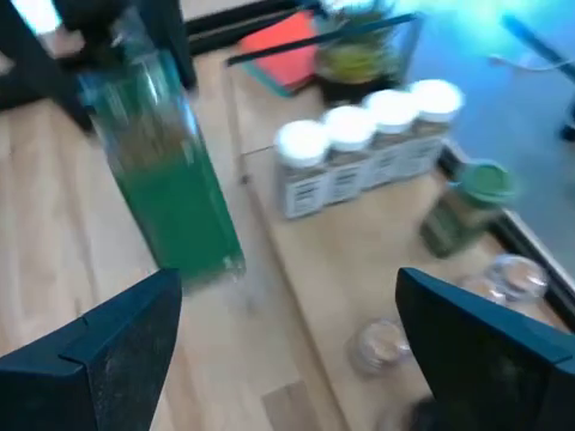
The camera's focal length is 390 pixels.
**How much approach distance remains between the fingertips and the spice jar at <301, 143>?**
24.7 centimeters

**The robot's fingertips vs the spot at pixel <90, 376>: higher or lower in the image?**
higher

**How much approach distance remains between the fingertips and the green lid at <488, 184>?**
20.3 centimeters

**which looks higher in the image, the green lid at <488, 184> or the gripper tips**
the green lid at <488, 184>

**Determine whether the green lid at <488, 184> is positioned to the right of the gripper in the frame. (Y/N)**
Y

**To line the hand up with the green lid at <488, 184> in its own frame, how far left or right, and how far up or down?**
17.6 centimeters right; 2.9 centimeters down

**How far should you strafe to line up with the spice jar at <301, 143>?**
3.0 centimeters right

